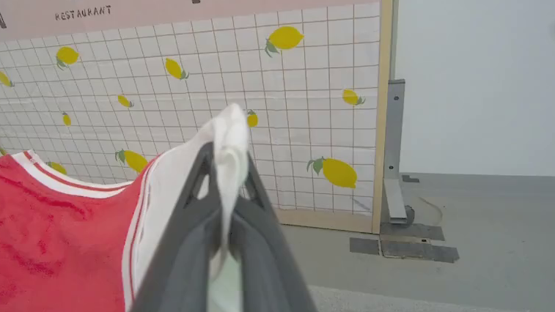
- the point at (292,86) depth (from camera) (cm): 82.7
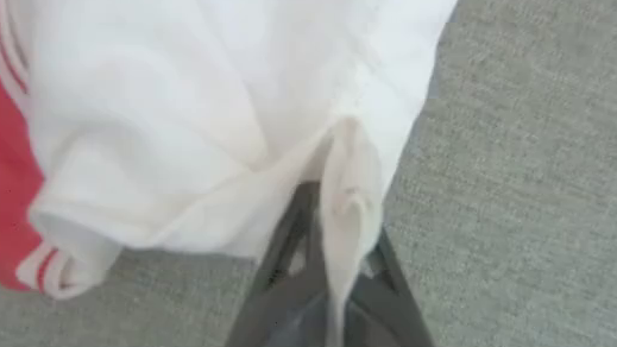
- the point at (600,218) depth (from camera) (cm): 13.5
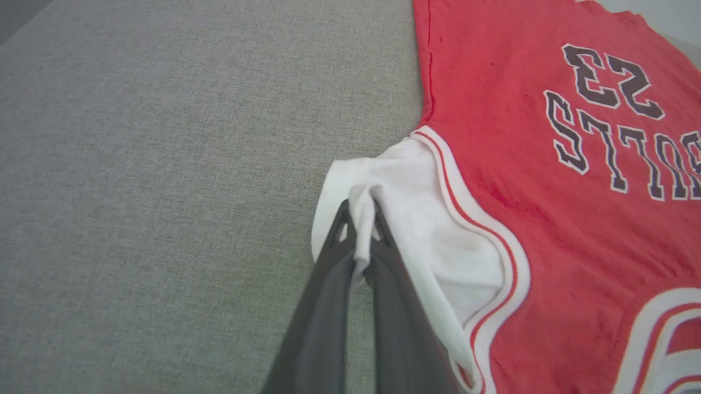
- the point at (354,260) depth (from camera) (cm): 7.4
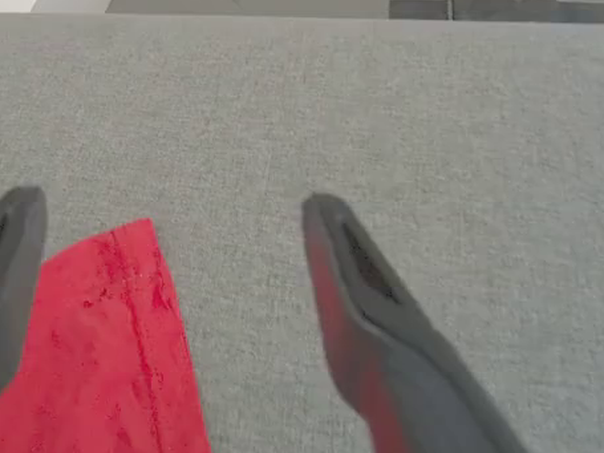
- the point at (5,170) depth (from camera) (cm): 29.5
